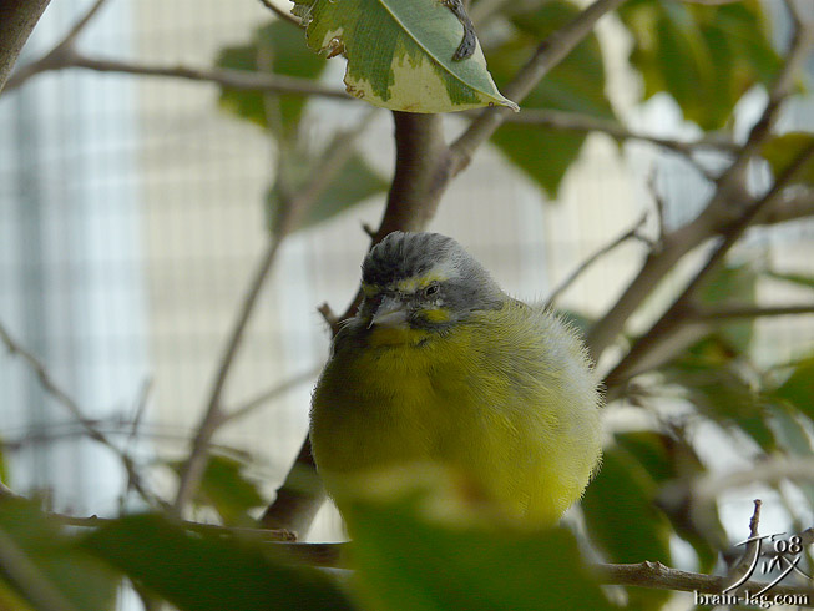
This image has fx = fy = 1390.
The distance between the lens and the green leaf at (x=678, y=471) is 352 mm.
The distance between the lens and the tree branch at (x=247, y=308) is 378 mm.
The distance between the lens and point (x=430, y=410) is 300 mm.
The distance between the lens and point (x=430, y=346) is 316 mm.
The distance between the lens and point (x=737, y=201) is 366 mm.
The distance between the lens and point (x=464, y=327) is 323 mm.
The direct distance between the tree branch at (x=247, y=308) and the green leaf at (x=678, y=471) works out to 122 mm.
Going straight from point (x=430, y=346) to point (x=737, y=201) covers 103 mm.
